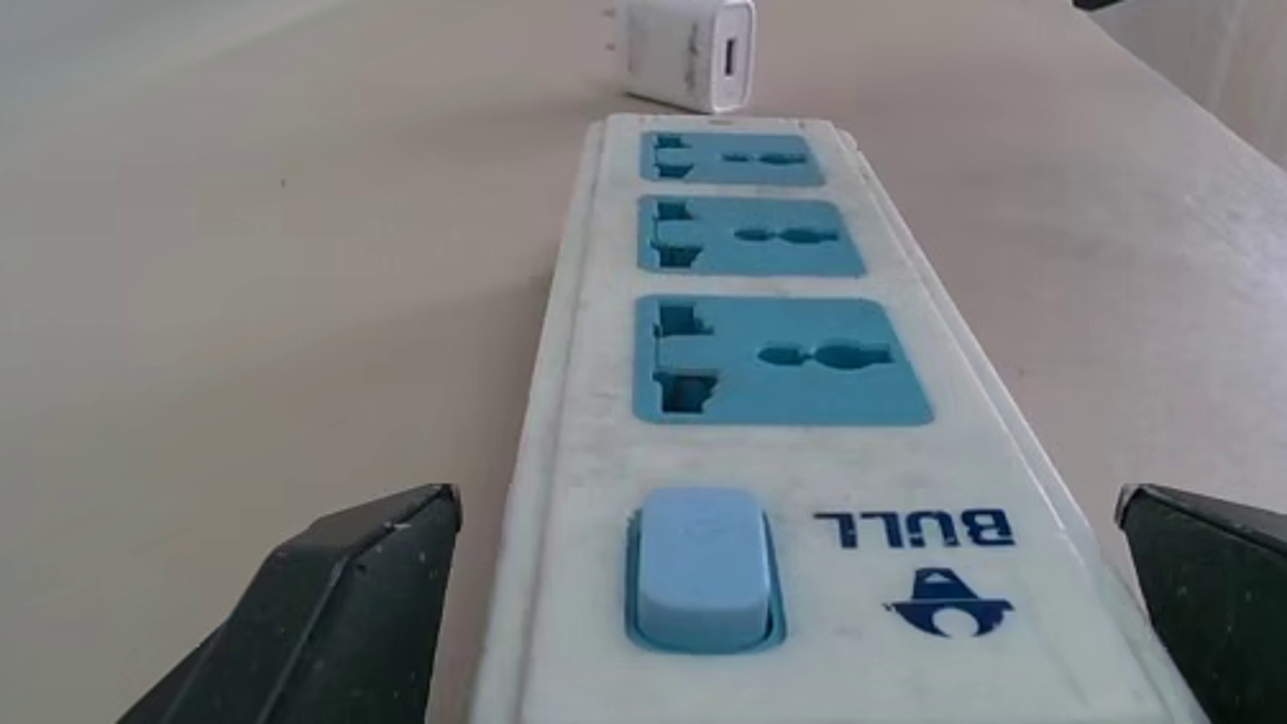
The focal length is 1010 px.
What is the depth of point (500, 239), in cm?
24.0
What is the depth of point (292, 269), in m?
0.221
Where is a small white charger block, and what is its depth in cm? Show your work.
Location: (692, 44)
Opposite edges: (620, 35), (754, 57)
Span in the image = √((754 - 620)² + (57 - 35)²) = 136 px
Actual span ≈ 4.7 cm
Distance from the camera = focal length × actual span / span in the image = 1010 × 4.7 / 136 = 34.9 cm
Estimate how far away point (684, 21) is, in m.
0.328
